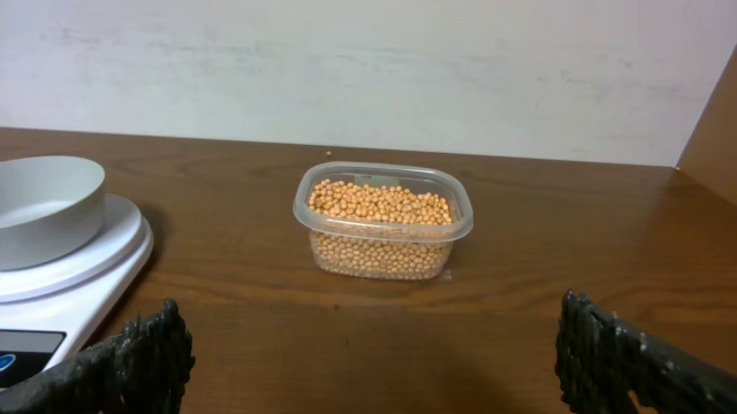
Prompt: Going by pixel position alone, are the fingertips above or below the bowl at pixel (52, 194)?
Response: below

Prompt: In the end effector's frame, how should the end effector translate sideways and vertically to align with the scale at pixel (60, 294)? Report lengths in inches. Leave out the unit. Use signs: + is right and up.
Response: -9.2, -4.3

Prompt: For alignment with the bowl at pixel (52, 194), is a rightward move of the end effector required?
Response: no

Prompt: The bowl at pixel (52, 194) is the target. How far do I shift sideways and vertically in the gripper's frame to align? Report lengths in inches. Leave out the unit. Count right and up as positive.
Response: -11.3, -2.4

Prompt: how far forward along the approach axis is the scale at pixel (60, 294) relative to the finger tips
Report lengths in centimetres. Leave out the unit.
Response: 15.4

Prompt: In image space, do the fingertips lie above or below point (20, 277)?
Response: below

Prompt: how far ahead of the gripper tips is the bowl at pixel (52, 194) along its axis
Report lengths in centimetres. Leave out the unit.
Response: 23.8

